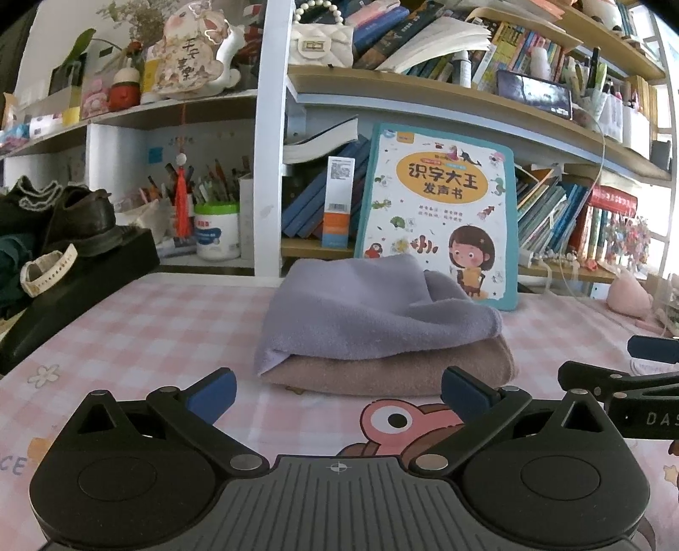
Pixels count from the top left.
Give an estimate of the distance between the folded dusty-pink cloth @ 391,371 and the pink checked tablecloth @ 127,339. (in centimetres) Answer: It's about 25.8 centimetres.
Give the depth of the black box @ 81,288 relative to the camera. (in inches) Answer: The black box @ 81,288 sits about 12.0 inches away.
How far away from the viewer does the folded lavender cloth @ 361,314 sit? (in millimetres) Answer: 215 millimetres.
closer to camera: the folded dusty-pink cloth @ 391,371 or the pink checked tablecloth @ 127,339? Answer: The folded dusty-pink cloth is closer to the camera.
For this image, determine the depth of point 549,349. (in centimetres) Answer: Point 549,349 sits about 30.4 centimetres away.
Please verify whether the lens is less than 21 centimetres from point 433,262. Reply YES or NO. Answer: NO.
